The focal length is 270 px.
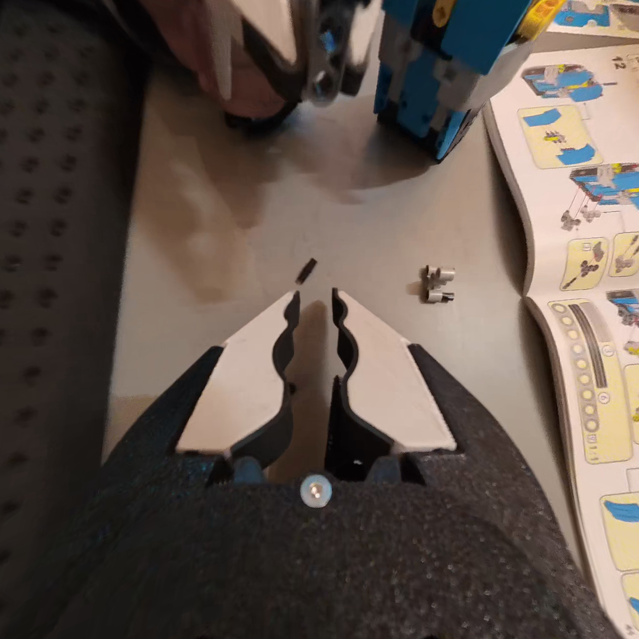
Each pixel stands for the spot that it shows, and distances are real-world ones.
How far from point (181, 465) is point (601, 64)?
34.4cm

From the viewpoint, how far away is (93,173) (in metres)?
0.167

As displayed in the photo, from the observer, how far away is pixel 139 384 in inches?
6.33

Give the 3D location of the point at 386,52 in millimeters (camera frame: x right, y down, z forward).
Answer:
(35, -138, 138)

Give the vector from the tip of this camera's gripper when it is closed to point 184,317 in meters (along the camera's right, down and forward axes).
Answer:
(-0.084, 0.014, 0.016)

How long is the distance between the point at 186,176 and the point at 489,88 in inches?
7.26

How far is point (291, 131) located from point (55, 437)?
0.769ft

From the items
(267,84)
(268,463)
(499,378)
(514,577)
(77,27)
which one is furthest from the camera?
(77,27)

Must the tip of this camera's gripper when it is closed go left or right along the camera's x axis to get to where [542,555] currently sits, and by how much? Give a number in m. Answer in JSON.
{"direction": "right", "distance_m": 0.039}

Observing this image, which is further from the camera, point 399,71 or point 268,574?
point 399,71

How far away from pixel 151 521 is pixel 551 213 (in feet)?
0.734

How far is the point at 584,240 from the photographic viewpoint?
0.156 meters

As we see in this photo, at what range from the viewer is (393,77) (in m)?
0.151

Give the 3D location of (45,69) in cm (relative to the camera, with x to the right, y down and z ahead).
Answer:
(-18.1, -16.6, 17.7)

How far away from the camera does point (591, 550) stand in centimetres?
13.9

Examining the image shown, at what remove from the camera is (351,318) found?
4.28 inches

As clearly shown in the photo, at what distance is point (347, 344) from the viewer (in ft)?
0.335

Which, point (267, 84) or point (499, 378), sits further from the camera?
point (499, 378)

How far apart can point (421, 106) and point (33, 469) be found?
28.4 centimetres

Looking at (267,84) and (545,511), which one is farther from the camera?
(267,84)

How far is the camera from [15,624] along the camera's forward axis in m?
0.122

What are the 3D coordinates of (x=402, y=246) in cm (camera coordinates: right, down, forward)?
(5.5, -4.8, 17.5)

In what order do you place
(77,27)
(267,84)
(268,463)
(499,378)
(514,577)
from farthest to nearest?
(77,27) → (499,378) → (267,84) → (268,463) → (514,577)

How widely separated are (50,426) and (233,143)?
0.668 ft

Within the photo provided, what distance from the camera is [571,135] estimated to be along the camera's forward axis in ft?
0.578

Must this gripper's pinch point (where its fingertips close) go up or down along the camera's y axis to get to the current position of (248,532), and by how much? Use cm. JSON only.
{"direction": "down", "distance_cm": 5.2}

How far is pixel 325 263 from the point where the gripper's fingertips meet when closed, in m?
0.031
